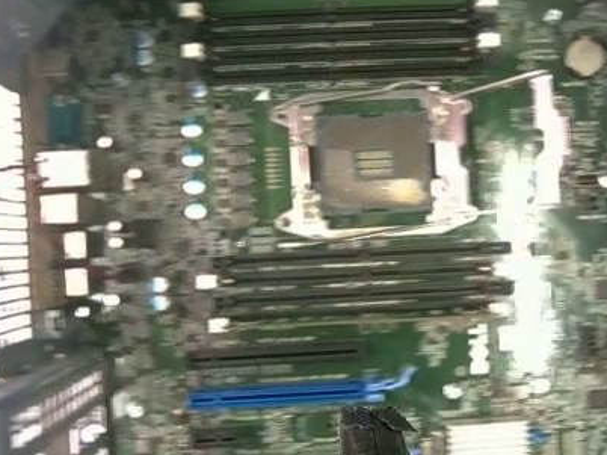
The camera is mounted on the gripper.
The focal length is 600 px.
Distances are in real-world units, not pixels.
The straight-line distance between the spot at pixel (12, 389) and the spot at pixel (406, 303) is 0.180 m.
From the viewpoint of this photo, the spot at pixel (58, 117) is 0.308 m away.
The z-distance from the camera to the spot at pixel (485, 239) is 0.304 m.
Along the camera's viewing axis, the spot at pixel (165, 173) is 0.312 m out.
The nearer to the camera, of the spot at pixel (12, 389) and the spot at pixel (280, 225), is the spot at pixel (12, 389).
